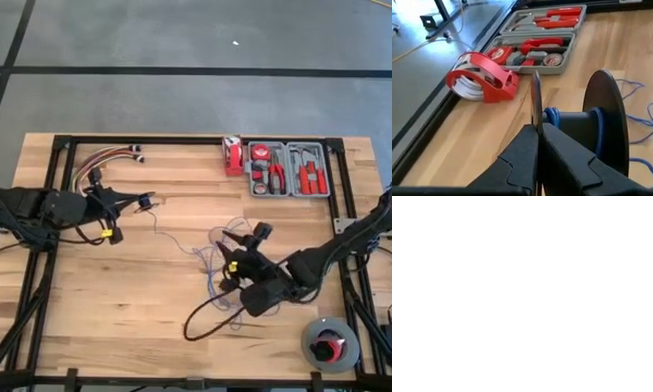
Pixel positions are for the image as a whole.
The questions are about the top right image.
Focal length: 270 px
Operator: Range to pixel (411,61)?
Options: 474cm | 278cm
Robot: 278cm
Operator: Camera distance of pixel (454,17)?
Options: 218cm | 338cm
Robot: 338cm
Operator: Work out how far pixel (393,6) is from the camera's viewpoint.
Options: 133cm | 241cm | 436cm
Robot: 436cm
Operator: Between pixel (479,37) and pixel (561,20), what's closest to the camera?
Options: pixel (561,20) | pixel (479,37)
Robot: pixel (561,20)
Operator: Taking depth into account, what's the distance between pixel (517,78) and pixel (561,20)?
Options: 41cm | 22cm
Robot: 22cm
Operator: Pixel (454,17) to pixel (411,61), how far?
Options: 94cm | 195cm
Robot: 94cm
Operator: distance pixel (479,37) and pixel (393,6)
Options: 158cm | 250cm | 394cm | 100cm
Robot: 250cm
